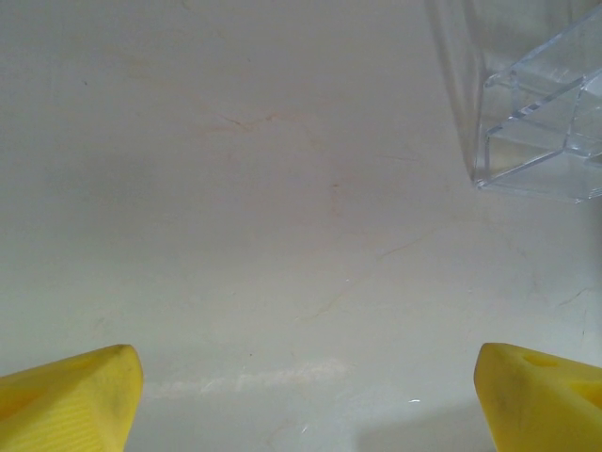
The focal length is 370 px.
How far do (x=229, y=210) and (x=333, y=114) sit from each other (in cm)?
6.3

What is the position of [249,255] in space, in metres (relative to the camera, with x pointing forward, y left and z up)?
(0.152, 0.021, -0.012)

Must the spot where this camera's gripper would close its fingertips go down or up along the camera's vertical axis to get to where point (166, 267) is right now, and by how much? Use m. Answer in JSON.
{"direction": "up", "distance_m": 0.019}

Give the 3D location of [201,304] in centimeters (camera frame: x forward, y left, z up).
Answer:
(14.5, 3.9, -3.1)

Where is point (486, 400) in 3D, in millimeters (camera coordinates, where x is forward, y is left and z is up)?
(89, -45, -43)

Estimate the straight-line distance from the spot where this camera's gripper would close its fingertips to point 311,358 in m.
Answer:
0.082

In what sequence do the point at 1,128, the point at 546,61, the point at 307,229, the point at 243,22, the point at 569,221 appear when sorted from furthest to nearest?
the point at 569,221 > the point at 546,61 > the point at 307,229 > the point at 243,22 > the point at 1,128

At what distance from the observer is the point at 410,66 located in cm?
17.9

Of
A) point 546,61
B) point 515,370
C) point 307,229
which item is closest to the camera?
point 515,370

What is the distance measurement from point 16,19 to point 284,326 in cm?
14.2

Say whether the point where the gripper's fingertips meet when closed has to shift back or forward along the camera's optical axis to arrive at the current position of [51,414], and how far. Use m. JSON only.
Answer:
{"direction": "back", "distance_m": 0.030}

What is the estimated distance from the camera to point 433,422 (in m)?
0.214

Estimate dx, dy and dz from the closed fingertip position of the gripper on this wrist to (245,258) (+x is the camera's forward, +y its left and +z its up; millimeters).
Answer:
(58, 25, 21)

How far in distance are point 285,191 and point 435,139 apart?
0.293ft

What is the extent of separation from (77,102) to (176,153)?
34mm

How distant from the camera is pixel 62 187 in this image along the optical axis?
0.120 meters

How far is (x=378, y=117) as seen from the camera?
0.174 m

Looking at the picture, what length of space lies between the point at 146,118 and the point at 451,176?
0.154 metres

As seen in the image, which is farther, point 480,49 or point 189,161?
point 480,49

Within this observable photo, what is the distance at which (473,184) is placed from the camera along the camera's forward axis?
0.683ft

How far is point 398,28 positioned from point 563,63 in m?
0.138

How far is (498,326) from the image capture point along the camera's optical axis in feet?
0.762

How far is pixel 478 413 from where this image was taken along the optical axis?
232 millimetres

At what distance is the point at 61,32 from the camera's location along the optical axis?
0.380ft

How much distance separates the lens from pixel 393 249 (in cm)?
18.6

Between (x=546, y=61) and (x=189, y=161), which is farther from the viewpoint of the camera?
(x=546, y=61)

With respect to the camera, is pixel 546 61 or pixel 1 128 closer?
pixel 1 128
